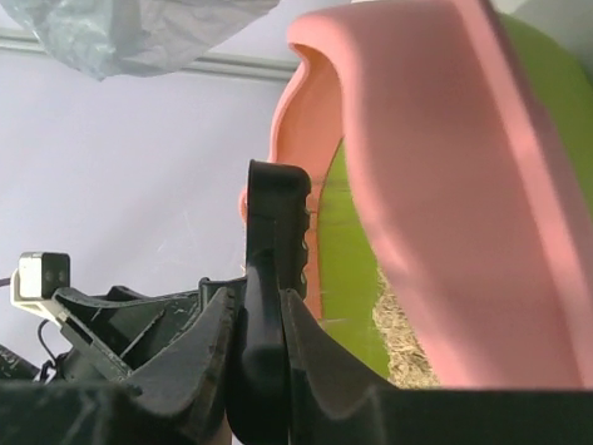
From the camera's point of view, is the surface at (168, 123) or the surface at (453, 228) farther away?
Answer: the surface at (168, 123)
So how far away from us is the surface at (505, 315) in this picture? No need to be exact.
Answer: 17 cm
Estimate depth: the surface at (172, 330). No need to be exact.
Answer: 36 cm
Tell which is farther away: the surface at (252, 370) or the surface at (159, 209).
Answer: the surface at (159, 209)
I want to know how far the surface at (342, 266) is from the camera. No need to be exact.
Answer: 46 cm
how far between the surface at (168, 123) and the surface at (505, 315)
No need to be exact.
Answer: 76 cm
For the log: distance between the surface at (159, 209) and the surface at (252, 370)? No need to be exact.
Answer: 75 cm
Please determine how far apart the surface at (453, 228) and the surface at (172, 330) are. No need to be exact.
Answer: 25 cm
